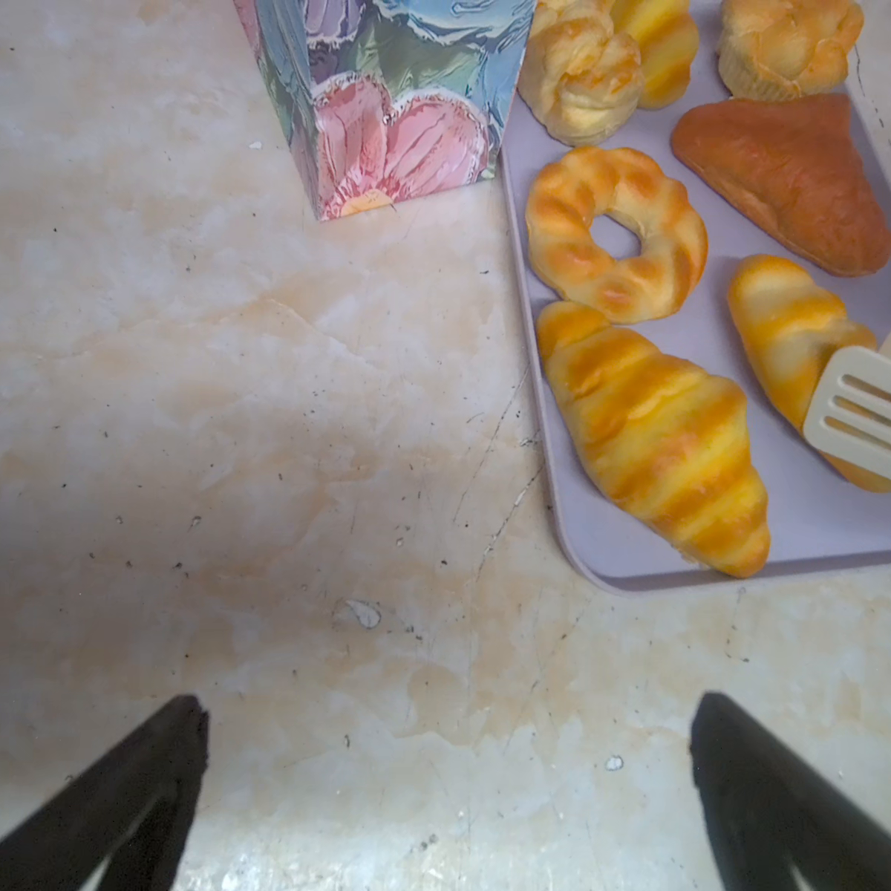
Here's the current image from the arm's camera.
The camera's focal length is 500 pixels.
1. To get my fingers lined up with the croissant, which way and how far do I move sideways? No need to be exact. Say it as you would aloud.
Four inches right
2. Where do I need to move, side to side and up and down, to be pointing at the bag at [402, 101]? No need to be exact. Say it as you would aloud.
One inch left / five inches up
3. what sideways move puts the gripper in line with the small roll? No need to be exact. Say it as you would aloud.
Seven inches right
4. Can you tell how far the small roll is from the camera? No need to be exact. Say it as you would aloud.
Ten inches
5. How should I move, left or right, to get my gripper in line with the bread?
Right
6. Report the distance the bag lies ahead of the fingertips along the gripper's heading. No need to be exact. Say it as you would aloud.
Nine inches
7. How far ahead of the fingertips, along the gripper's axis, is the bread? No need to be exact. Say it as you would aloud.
Eight inches
